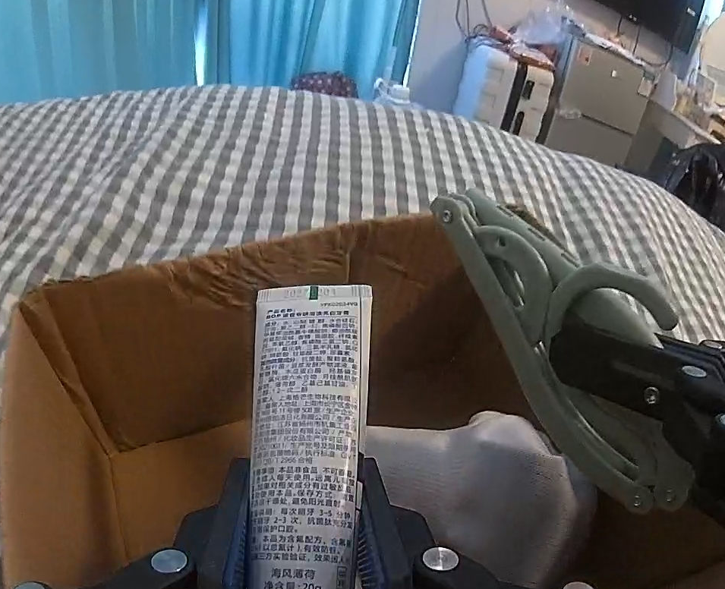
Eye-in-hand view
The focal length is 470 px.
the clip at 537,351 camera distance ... 13.4 cm
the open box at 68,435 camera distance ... 13.6 cm
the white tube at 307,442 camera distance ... 9.5 cm
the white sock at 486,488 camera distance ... 15.6 cm
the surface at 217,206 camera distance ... 32.7 cm
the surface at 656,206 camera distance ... 43.8 cm
